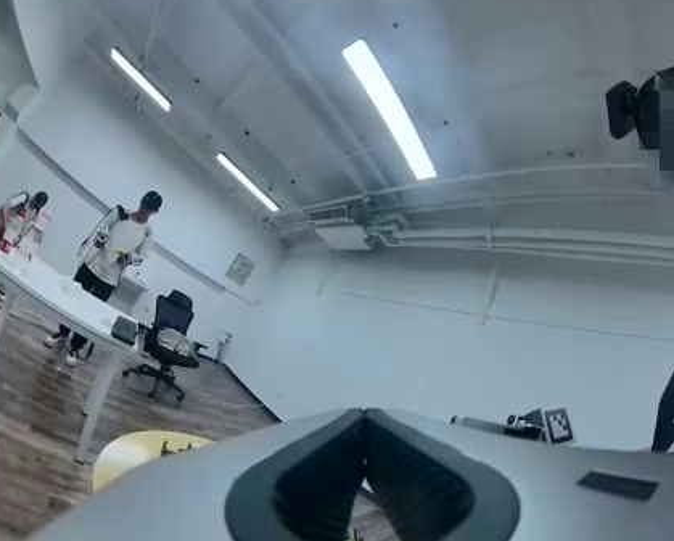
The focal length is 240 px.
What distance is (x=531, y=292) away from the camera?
2.237m

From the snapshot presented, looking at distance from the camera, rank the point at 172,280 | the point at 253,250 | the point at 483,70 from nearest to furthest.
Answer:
1. the point at 483,70
2. the point at 172,280
3. the point at 253,250

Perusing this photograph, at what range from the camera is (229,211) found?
208.55 inches

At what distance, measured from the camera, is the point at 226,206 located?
17.167 ft

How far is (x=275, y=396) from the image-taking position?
375.6 cm

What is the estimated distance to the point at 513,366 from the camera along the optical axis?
197.9cm

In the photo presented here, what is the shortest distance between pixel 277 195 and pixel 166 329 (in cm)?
307.7

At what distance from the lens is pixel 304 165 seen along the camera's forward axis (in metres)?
3.997

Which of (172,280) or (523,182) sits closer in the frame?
(523,182)

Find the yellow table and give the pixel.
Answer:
(147, 446)

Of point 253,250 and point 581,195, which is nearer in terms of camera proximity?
point 581,195

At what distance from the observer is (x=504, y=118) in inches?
80.97

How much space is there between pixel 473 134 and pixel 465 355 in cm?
260.6

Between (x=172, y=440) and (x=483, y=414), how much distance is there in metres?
2.544

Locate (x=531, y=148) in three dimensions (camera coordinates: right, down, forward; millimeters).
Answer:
(2231, -1481, 2149)

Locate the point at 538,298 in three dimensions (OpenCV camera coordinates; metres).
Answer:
(2.232, 0.302, 2.149)

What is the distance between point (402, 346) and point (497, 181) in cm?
250.3

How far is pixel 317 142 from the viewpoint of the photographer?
345.7cm
